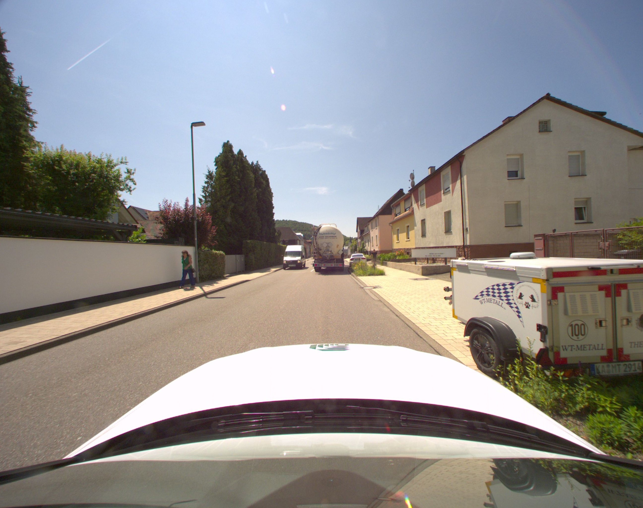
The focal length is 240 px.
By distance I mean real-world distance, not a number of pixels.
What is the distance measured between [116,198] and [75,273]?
8.14 meters

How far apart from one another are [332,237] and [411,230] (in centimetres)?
1011

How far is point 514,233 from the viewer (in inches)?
554

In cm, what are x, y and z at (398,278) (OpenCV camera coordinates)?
(394, 138, 1315)

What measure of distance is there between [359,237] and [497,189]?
152 ft

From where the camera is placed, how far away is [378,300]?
25.1 ft

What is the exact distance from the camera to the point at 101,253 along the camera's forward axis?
24.1 ft

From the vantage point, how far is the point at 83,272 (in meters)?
6.78

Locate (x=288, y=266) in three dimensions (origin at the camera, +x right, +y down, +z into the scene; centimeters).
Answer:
(-384, 139, 2484)

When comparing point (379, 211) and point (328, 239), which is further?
point (379, 211)

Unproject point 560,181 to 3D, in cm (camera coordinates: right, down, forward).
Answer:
(1362, -410, 1400)

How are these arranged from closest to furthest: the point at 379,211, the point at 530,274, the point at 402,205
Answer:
the point at 530,274 < the point at 402,205 < the point at 379,211

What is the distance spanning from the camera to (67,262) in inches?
252

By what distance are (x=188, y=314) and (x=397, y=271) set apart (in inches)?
554

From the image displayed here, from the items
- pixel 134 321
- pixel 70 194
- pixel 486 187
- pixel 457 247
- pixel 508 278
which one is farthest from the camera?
pixel 457 247

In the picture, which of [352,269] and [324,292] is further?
[352,269]

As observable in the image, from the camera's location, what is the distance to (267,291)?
10143 mm

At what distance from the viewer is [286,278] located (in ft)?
51.0

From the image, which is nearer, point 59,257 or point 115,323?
point 115,323

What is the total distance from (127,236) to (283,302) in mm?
7118

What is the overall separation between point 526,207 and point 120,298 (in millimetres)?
19846

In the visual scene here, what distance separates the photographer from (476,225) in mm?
14099

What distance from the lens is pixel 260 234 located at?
89.9 feet
